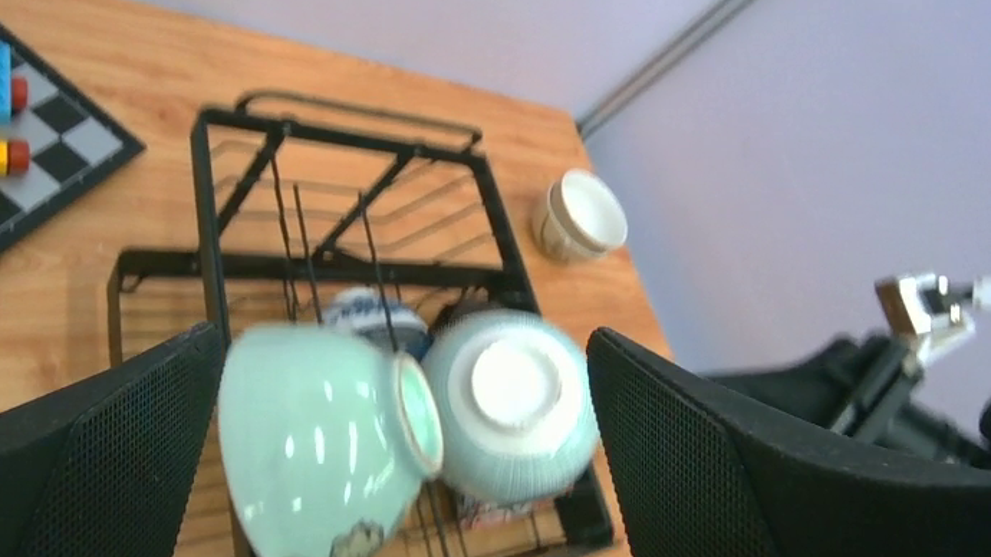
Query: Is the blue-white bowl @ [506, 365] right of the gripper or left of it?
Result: right
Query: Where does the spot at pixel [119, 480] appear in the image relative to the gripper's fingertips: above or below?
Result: below
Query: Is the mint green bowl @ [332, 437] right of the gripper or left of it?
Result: left
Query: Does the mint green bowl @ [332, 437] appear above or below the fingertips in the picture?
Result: below
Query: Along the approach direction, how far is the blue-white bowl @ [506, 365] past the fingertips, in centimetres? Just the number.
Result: 8.3
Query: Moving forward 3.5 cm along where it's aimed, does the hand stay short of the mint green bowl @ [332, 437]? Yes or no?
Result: no
